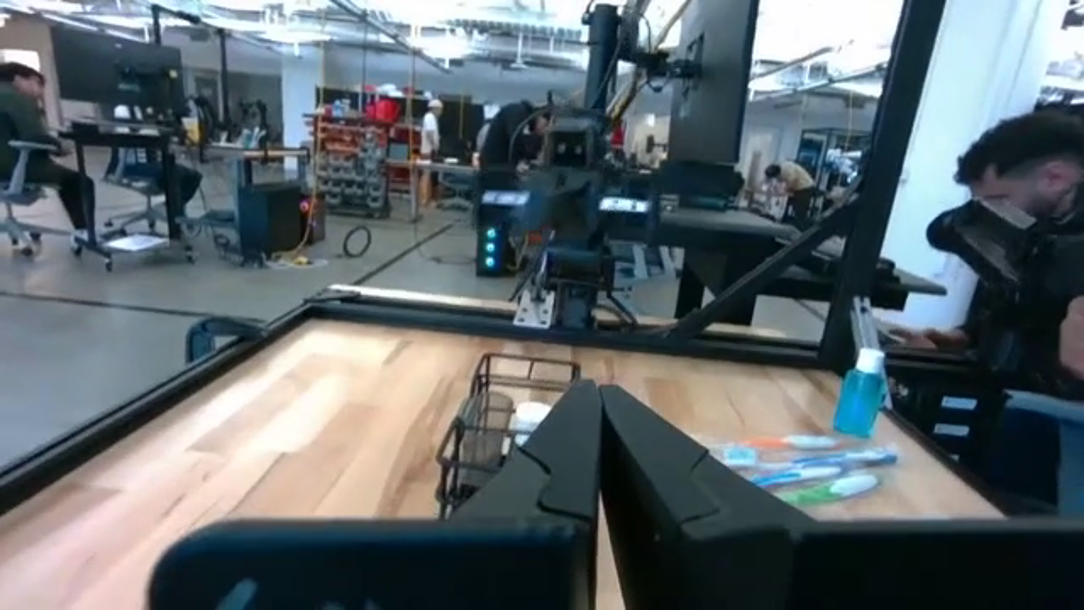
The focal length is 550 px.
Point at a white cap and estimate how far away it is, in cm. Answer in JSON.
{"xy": [871, 356], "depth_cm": 56.9}
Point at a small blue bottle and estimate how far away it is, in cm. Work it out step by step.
Pixel: (864, 388)
Edge pixels: (852, 434), (873, 350)
Size in pixels = √((873 − 852)² + (434 − 350)²) = 87 px
Actual size ≈ 9.1 cm
Depth = focal length × actual size ÷ size in pixels = 550 × 9.1 ÷ 87 = 57.5 cm
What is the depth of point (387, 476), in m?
0.43
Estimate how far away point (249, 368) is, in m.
0.58
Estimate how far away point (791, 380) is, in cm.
70.5
